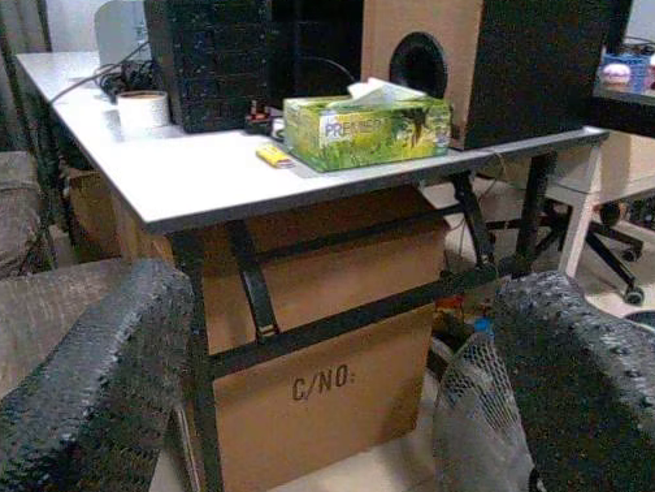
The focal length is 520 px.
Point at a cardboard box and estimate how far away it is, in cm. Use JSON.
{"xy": [335, 139], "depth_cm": 63.0}
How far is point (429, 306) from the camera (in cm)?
105.8
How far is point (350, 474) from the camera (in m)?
1.10
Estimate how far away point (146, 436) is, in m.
0.08
